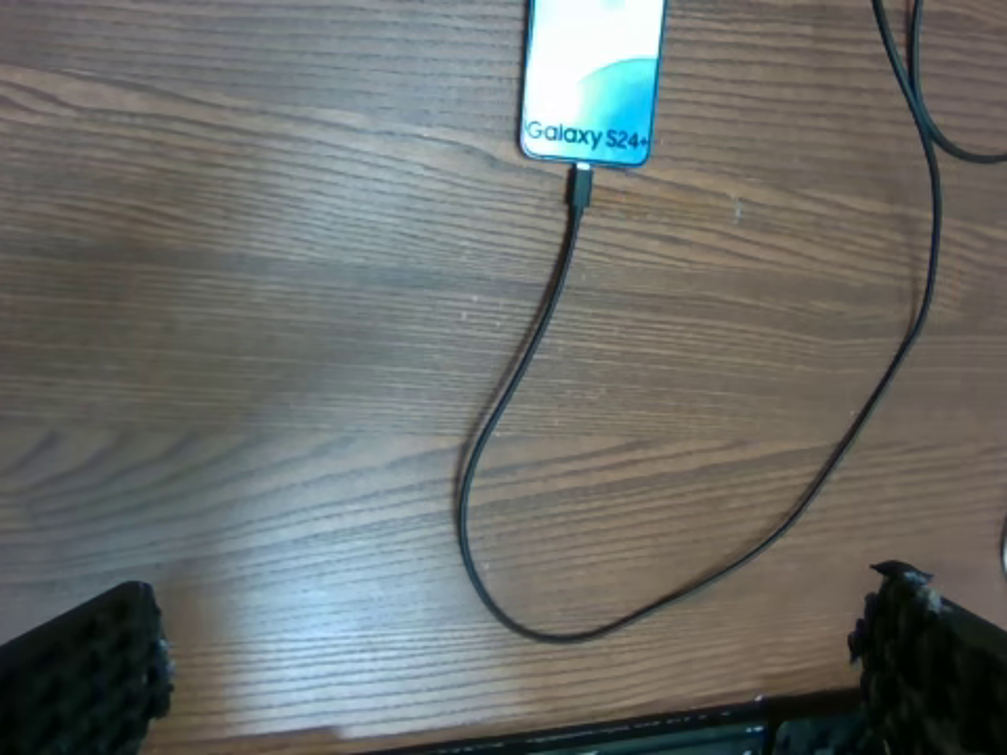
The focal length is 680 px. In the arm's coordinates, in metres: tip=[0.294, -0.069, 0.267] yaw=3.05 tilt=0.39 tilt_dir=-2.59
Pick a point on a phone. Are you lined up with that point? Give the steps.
Phone: pixel (596, 38)
Where the gripper would land: (321, 328)
Offset right in the image ≈ 0.144 m
Offset up in the image ≈ 0.148 m
Image right, in the arm's axes = (cos(yaw), sin(yaw)) = (cos(3.05), sin(3.05)) = (-0.996, 0.091)
Image up, in the arm's axes = (-sin(yaw), cos(yaw)) = (-0.091, -0.996)
Move = offset right · image right + offset up · image up = 0.144 · (-0.996, 0.091) + 0.148 · (-0.091, -0.996) = (-0.157, -0.134) m
Target = tip + move = (0.294, -0.069) + (-0.157, -0.134) = (0.137, -0.203) m
Length of the move = √((-0.157)² + (-0.134)²) = 0.206 m
Lined up (within 0.02 m)? 0.206 ≥ 0.02, so no
